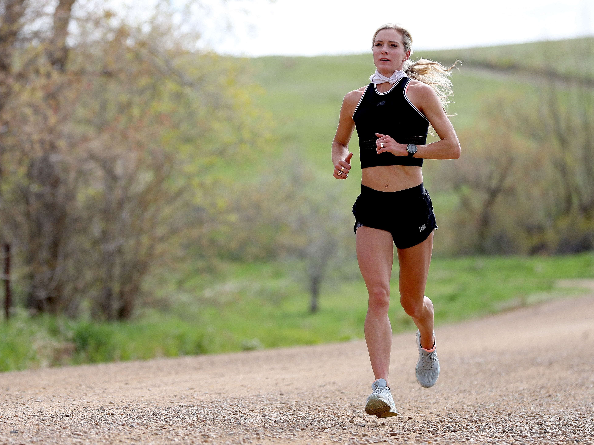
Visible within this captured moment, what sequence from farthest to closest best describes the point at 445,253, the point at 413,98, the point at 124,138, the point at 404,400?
the point at 445,253
the point at 124,138
the point at 404,400
the point at 413,98

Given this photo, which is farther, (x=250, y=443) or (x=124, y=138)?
(x=124, y=138)

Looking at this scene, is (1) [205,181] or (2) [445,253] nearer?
(1) [205,181]

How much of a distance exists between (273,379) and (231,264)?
17.0m

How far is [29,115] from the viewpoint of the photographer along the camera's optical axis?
17.3 m

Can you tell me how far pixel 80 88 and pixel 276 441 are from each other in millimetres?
14400

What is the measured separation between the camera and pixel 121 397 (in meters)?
8.82

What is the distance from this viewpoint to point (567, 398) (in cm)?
936

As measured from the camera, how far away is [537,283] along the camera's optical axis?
124 feet

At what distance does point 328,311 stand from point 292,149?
31.3 m

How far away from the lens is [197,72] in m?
25.7

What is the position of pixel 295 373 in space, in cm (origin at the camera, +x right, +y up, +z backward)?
(-2, -166, -1284)

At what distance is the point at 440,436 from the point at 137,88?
19.0m

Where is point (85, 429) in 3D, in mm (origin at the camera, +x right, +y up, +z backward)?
(-1181, -1160, -6551)

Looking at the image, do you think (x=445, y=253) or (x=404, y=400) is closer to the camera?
(x=404, y=400)

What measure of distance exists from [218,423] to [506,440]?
1.71 meters

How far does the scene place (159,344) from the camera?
1923cm

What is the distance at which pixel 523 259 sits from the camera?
50560 millimetres

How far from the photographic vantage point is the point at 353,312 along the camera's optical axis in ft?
128

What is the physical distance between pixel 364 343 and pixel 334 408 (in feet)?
43.6

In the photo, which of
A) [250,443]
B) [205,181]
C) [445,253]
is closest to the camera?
[250,443]

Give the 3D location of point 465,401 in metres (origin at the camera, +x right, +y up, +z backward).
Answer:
(1.31, -1.40, -9.12)

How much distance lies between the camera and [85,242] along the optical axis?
76.8ft
